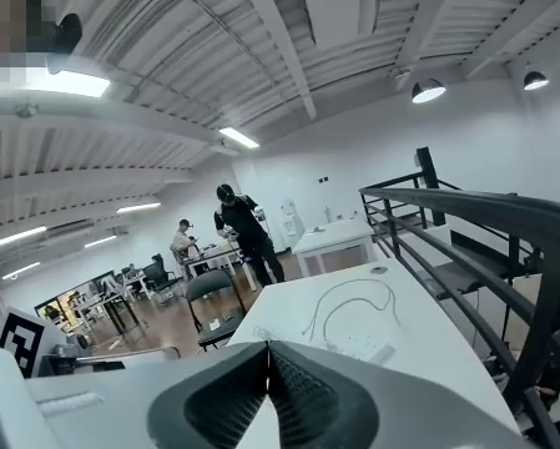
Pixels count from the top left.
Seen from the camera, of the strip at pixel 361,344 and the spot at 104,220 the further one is the spot at 104,220.
